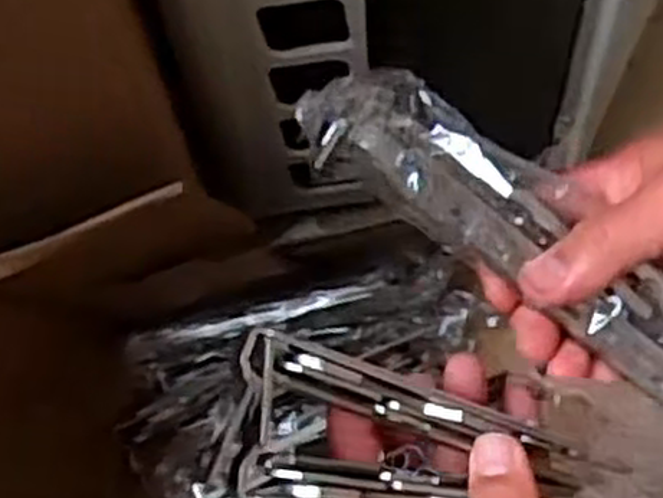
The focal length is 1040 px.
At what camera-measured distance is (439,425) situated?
36.8cm

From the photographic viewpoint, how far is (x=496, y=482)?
354 mm

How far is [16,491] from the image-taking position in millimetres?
584

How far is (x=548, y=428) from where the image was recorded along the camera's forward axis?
0.412 metres

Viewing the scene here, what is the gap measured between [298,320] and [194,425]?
0.099 meters

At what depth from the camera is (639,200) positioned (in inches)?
14.98

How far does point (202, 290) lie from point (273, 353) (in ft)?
1.074

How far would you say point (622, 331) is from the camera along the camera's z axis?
40.7cm

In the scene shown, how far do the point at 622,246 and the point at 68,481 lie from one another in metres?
0.386

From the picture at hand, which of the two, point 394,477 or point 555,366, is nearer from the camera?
point 394,477

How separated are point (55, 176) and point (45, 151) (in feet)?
0.073

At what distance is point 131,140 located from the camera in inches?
21.52

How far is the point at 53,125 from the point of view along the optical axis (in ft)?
1.686

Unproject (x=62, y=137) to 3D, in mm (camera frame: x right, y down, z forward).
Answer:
(-131, -55, 524)

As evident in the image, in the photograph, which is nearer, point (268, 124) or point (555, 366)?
point (555, 366)

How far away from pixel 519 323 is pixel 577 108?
0.324 m

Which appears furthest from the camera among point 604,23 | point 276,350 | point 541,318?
point 604,23

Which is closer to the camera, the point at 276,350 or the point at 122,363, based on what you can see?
the point at 276,350

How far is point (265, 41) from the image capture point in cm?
58.0

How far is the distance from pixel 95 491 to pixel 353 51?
0.309m

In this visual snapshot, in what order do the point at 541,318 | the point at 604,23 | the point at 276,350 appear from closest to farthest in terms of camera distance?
the point at 276,350 → the point at 541,318 → the point at 604,23

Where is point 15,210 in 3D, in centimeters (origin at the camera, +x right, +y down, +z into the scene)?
(-16.7, -2.0, 56.7)

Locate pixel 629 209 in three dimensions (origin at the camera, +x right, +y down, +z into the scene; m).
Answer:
(0.110, -0.015, 0.379)
